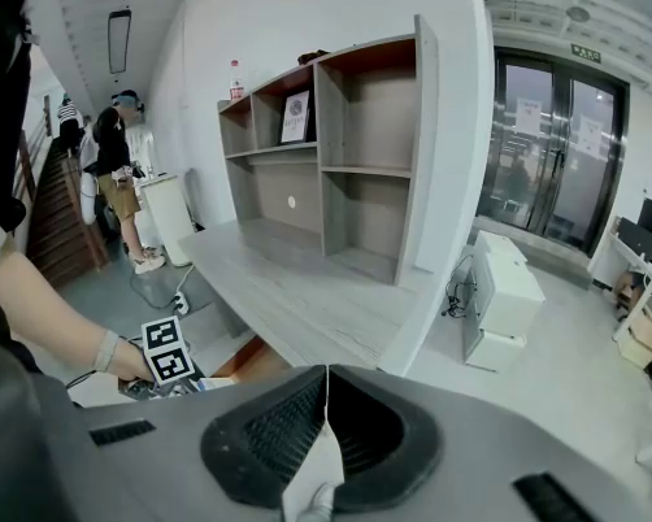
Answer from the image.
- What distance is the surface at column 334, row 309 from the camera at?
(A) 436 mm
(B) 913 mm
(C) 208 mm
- A
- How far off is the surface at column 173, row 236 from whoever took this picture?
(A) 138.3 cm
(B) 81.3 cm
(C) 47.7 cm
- A
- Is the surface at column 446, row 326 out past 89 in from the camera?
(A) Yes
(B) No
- B
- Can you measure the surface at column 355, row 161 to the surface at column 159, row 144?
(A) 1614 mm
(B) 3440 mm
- B
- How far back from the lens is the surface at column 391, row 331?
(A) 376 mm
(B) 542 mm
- A
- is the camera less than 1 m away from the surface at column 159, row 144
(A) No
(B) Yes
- A
